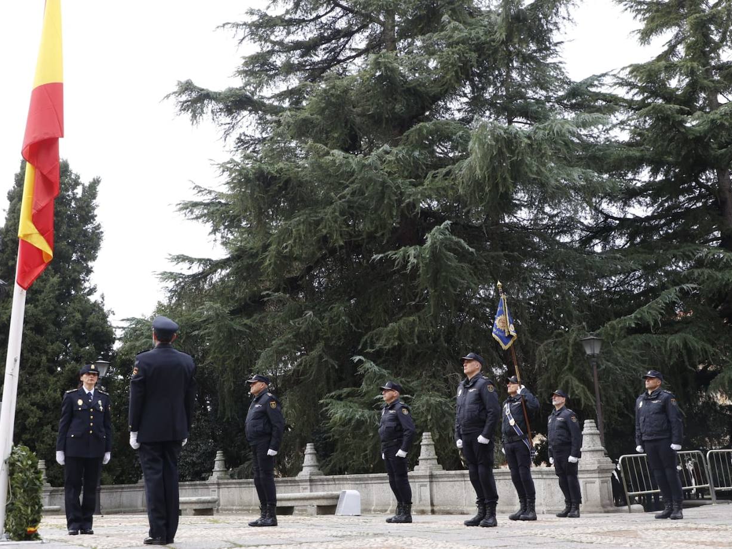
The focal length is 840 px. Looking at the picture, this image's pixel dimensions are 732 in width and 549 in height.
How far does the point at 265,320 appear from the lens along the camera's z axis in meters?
18.8

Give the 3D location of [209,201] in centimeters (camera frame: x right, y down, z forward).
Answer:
(-368, -173, 1990)

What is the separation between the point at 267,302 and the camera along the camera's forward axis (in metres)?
19.7

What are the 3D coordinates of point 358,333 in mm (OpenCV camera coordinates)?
(-170, 1350, 19116)

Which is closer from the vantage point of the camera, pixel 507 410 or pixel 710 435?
pixel 507 410

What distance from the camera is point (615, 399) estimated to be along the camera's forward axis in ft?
55.1

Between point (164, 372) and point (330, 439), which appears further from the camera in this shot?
point (330, 439)

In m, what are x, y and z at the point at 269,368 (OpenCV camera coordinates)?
(-2.08, 2.03, 18.20)

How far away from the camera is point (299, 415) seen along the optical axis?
61.2ft

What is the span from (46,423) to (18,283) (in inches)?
791

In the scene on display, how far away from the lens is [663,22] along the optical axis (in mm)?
22195

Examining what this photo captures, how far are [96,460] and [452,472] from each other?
6.13m

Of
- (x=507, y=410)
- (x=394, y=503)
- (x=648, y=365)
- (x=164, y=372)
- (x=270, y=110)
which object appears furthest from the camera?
(x=270, y=110)

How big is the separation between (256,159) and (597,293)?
849cm

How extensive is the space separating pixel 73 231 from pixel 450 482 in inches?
764

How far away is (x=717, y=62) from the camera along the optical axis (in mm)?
21981

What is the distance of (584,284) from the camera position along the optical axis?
19.1 m

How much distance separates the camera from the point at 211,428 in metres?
25.4

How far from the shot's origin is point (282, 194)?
59.7 ft

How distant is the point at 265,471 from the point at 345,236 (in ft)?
32.8

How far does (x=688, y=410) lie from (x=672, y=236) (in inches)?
168

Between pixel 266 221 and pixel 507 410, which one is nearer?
pixel 507 410

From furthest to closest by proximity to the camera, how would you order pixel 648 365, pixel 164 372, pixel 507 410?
pixel 648 365 → pixel 507 410 → pixel 164 372
